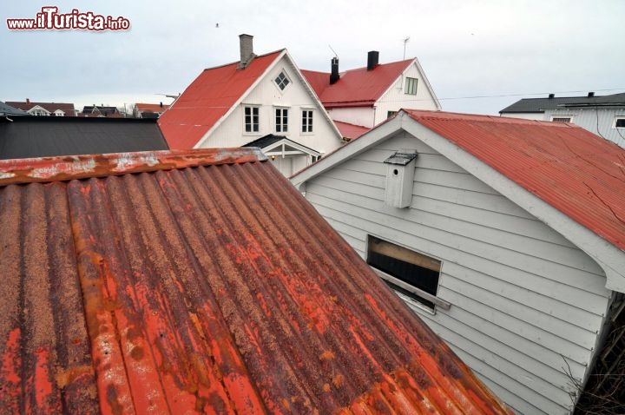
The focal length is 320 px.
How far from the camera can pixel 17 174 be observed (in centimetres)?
194

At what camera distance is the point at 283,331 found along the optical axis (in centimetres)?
166

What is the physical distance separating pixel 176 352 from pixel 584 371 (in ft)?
12.6

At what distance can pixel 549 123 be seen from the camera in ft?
22.2

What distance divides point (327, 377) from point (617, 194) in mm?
4504

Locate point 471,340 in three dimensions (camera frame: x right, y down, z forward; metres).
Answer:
(2.04, 1.71, 4.07)

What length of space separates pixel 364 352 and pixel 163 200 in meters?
1.63

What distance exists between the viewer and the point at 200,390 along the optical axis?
1323 mm

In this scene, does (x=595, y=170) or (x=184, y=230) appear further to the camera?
(x=595, y=170)

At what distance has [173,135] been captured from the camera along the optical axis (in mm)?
15242

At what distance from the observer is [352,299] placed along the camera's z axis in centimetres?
204

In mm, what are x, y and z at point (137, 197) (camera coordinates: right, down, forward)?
(-1171, -67, 2125)

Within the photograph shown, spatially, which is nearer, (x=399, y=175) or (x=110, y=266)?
(x=110, y=266)

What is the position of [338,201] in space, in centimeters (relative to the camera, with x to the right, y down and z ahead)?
(46, -10, 567)

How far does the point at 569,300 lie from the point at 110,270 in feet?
13.0

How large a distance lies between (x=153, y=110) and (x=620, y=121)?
6442cm

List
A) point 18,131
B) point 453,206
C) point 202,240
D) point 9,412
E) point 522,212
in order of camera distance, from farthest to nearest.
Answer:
point 18,131
point 453,206
point 522,212
point 202,240
point 9,412

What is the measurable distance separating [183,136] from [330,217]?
36.0 ft

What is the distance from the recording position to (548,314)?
3.35m

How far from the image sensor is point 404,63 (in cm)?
2395

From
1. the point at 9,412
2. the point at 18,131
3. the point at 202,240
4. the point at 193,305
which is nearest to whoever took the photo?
the point at 9,412

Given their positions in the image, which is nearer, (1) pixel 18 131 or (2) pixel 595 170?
(2) pixel 595 170

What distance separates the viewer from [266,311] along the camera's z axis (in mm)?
1730
